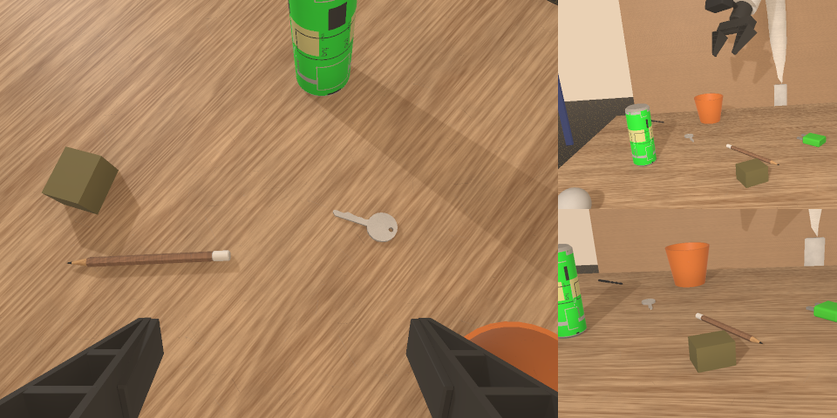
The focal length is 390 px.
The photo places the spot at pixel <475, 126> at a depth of 0.351 m.
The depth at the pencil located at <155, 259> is 0.335 m.
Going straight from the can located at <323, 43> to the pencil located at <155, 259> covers 0.228 m.
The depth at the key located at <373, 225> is 0.328 m.
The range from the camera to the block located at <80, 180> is 0.342 m.
